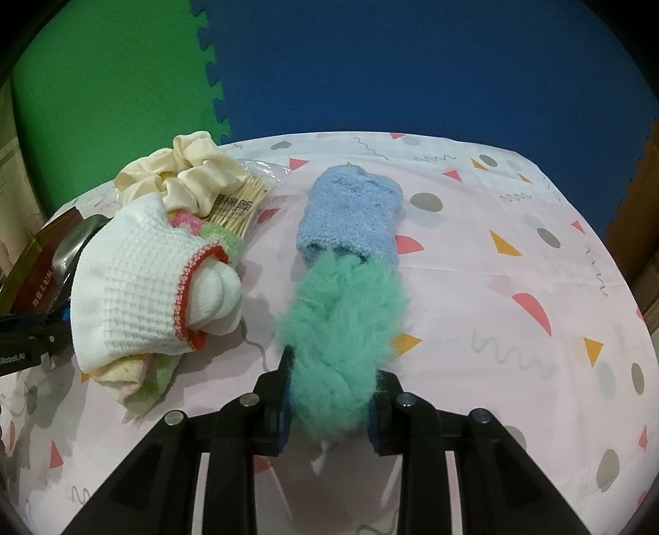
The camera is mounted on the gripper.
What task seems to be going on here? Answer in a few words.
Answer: Picking up soft fabric items
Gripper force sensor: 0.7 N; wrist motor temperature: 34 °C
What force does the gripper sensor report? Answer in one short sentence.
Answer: The gripper force sensor reports 0.7 N.
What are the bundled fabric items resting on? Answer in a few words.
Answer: A patterned tablecloth
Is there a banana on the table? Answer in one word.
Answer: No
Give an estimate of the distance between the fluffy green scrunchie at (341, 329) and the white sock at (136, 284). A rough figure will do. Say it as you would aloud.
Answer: four inches
